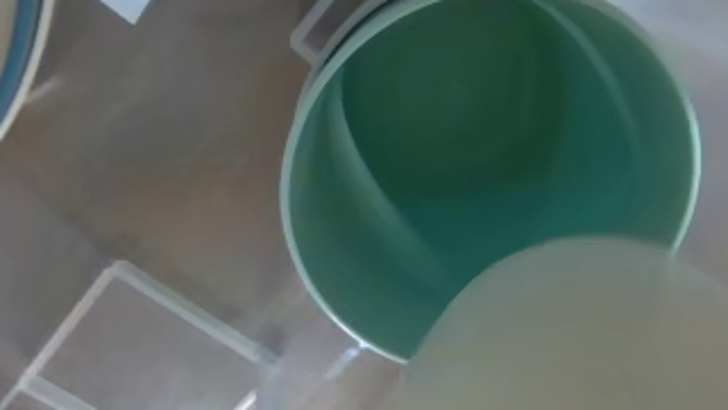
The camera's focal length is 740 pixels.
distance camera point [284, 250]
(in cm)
about 26.8 cm

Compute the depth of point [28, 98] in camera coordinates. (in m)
about 0.243 m

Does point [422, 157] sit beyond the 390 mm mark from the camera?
no

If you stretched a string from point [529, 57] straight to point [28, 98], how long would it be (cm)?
about 16.0 cm

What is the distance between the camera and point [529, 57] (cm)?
about 22.7 cm

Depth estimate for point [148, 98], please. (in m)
about 0.244 m

